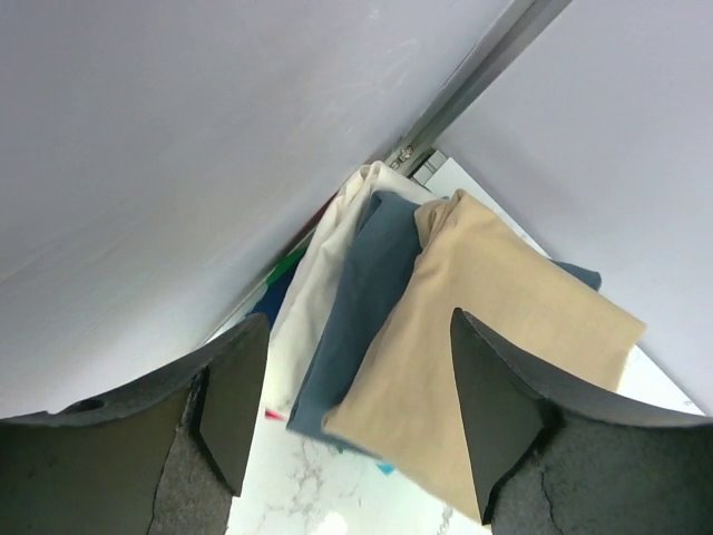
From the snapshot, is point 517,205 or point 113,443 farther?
point 517,205

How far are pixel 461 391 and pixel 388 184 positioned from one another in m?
0.248

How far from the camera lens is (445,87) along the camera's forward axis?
1.287 feet

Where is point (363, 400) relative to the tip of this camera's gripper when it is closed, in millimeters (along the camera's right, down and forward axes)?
(3, 69, 140)

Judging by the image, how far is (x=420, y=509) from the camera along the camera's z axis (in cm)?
44.6

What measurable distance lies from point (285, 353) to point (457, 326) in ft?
0.699

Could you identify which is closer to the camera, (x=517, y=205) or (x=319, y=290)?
(x=319, y=290)

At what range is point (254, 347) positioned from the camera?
13.0 centimetres

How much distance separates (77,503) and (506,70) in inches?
16.49

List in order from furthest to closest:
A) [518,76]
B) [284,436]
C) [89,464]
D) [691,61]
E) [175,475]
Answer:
[284,436]
[518,76]
[691,61]
[175,475]
[89,464]

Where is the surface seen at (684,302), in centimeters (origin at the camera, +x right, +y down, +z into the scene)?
(33.3, 3.4, 44.6)

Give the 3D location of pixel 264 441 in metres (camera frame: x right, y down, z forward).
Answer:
(-0.094, 0.165, 0.417)

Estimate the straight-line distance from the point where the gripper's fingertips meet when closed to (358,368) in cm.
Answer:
17.8

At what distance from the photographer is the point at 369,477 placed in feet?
1.436

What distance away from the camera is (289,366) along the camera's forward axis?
1.080ft

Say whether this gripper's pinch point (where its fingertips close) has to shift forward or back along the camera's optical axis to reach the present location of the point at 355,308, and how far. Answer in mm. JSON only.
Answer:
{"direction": "forward", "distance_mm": 179}

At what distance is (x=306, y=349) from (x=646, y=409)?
27.6 centimetres

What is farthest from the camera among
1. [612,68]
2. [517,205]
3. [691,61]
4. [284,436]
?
[517,205]

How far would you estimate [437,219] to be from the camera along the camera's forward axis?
317 mm

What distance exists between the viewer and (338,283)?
337mm

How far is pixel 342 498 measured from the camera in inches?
16.83

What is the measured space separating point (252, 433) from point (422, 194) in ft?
0.932

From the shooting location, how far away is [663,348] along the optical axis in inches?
20.63

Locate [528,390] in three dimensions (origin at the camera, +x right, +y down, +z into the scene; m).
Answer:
(0.032, 0.023, 0.083)

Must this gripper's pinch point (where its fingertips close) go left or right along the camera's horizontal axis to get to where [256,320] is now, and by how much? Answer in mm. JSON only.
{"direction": "left", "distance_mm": 31}

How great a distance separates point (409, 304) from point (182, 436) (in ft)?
0.756

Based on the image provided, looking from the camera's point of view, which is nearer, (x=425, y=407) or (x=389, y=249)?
(x=425, y=407)
